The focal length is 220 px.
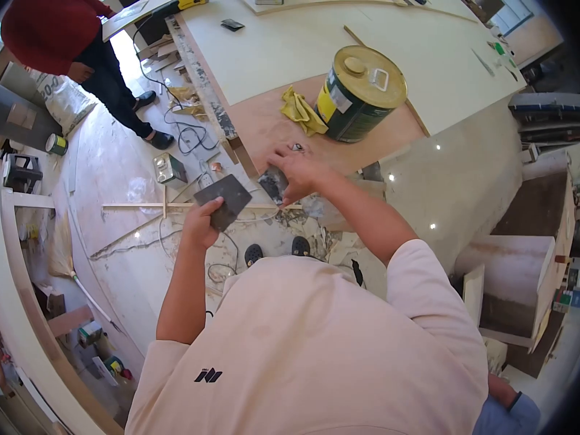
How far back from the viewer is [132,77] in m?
1.293

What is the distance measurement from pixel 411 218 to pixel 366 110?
1203 mm

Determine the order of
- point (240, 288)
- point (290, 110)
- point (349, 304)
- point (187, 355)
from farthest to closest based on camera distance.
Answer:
point (290, 110) > point (240, 288) > point (349, 304) > point (187, 355)

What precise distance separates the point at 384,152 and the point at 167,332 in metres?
0.667

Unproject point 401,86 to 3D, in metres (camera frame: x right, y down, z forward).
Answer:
(0.241, -0.275, 0.368)

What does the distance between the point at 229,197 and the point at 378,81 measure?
1.303ft

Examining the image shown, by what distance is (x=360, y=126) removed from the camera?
1.469 ft

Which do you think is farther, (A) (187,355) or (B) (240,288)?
(B) (240,288)

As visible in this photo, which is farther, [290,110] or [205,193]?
[290,110]

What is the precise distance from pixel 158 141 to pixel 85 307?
1.536m

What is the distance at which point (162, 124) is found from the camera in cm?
125.6

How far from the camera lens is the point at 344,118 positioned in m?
0.445

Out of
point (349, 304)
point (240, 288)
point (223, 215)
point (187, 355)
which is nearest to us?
point (187, 355)

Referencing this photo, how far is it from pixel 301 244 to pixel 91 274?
166.1 cm

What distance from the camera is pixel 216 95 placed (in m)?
0.535

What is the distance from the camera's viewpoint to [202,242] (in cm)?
42.7

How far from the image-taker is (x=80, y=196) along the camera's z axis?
3.825ft

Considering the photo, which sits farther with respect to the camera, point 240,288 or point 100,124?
point 100,124

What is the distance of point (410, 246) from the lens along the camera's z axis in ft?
0.993

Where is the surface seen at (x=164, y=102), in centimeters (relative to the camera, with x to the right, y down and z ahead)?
(-89.8, -84.9, 128.8)

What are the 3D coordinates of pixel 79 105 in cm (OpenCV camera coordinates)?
(-182.2, -100.9, 109.5)

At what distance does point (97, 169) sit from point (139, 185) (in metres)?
0.498

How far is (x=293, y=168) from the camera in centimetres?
43.9
